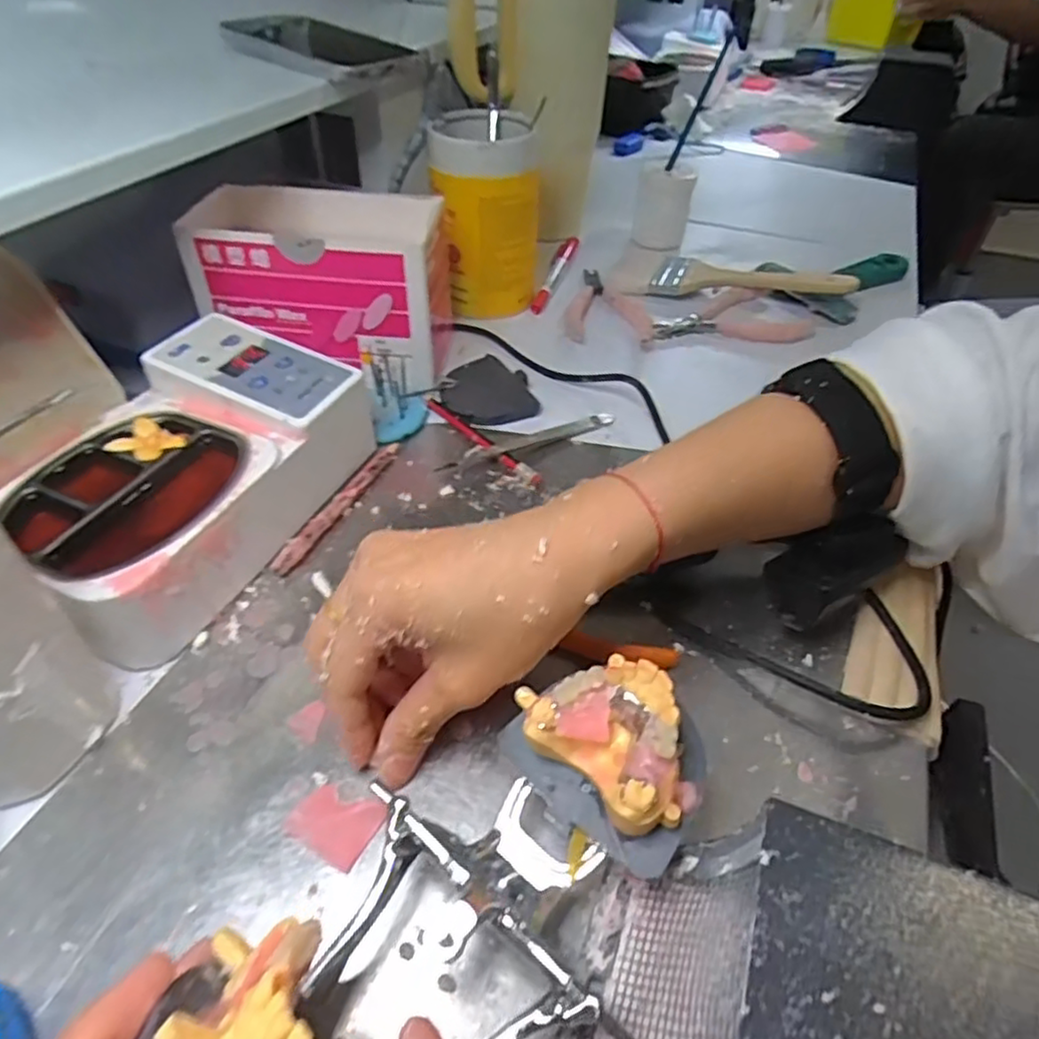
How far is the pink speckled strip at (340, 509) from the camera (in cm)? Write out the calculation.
Opposite edges: (399, 444), (274, 573)
Real size across the line of sight ~ 10.3 cm
Size in the image = sqrt((399 - 274)**2 + (573 - 444)**2) = 180 px
Focal length ~ 660 px
Depth = focal length * real size / size in the image = 660 * 10.3 / 180 = 37.8 cm
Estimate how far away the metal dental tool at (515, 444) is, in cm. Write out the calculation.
Opposite edges: (443, 464), (608, 426)
Real size across the line of sight ~ 11.0 cm
Size in the image = sqrt((608 - 443)**2 + (464 - 426)**2) = 169 px
Depth = focal length * real size / size in the image = 660 * 11.0 / 169 = 43.0 cm
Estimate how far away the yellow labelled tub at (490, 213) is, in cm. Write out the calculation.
Opposite edges: (479, 108), (491, 319)
Real size across the line of sight ~ 16.9 cm
Size in the image = sqrt((491 - 479)**2 + (319 - 108)**2) = 211 px
Depth = focal length * real size / size in the image = 660 * 16.9 / 211 = 52.9 cm
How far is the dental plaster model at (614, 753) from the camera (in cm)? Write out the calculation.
Opposite edges: (516, 690), (683, 820)
Real size across the line of sight ~ 7.5 cm
Size in the image = sqrt((683 - 516)**2 + (820 - 690)**2) = 212 px
Depth = focal length * real size / size in the image = 660 * 7.5 / 212 = 23.3 cm
